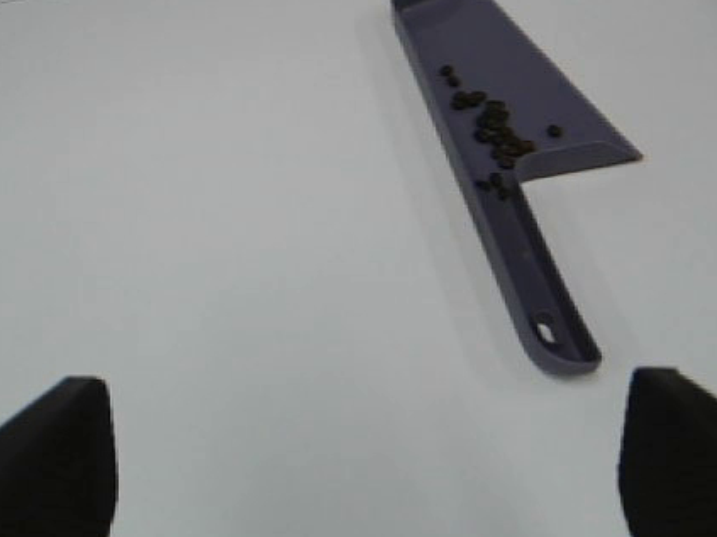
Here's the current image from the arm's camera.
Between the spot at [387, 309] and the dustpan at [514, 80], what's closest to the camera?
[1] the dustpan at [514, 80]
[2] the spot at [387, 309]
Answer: [2]
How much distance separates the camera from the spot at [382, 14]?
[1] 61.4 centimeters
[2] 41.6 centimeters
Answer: [1]
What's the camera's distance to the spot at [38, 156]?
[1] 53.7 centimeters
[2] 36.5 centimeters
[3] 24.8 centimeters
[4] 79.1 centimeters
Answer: [1]
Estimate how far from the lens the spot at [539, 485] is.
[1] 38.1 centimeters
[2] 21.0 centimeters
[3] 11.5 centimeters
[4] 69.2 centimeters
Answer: [1]
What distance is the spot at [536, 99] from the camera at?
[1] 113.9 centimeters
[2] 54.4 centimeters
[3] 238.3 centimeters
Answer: [2]
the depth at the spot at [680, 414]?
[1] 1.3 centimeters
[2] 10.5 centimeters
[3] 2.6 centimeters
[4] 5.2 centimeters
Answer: [2]
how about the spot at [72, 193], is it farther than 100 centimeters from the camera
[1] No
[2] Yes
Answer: [1]
